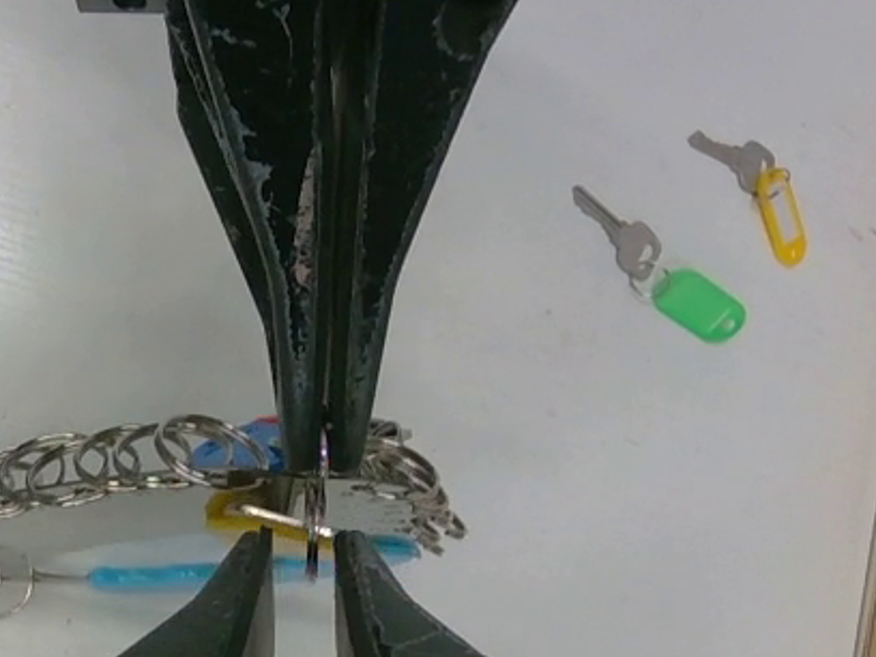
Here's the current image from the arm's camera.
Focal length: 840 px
Q: To blur out the yellow tag at column 780, row 213 for privacy, which half of the image can stay sharp, right or left?
A: left
Q: Imagine arms parked at each side of the frame. Which arm, left or right, would need to stretch less to reach the yellow tag at column 780, row 213?
A: right
